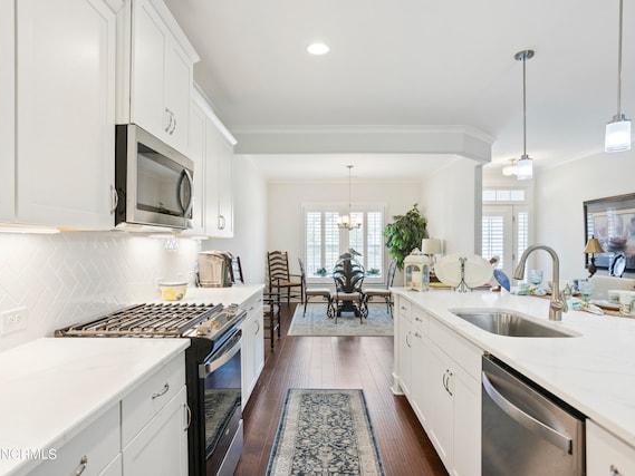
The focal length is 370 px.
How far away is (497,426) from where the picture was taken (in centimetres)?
140

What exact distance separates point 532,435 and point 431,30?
7.38ft

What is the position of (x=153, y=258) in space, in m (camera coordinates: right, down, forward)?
(-1.15, 0.14, 2.60)

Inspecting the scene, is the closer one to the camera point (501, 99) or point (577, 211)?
point (501, 99)

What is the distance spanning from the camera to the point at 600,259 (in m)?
5.46

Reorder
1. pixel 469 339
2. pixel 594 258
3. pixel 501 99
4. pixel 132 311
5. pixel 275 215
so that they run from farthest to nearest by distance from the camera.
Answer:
pixel 275 215 → pixel 594 258 → pixel 501 99 → pixel 132 311 → pixel 469 339

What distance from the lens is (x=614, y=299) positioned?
227 cm

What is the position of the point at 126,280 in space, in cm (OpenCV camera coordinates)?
(-116, 26, 224)

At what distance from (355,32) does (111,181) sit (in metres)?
1.75

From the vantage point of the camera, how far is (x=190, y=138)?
2283mm

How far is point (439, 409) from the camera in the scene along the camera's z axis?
6.93 feet

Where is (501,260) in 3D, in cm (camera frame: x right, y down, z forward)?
(342, 41, 696)

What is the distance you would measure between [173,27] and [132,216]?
3.56ft

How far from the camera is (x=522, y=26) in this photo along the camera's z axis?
2.30 meters

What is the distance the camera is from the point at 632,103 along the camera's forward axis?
370 cm

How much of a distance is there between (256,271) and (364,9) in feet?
16.2

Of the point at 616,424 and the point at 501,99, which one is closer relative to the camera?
the point at 616,424

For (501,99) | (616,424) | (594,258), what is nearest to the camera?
(616,424)

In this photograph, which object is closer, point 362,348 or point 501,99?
point 501,99

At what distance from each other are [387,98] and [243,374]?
2.67 metres

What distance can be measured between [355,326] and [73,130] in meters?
4.98

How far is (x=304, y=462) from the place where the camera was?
221 cm

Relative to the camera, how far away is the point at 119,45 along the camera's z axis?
1522mm
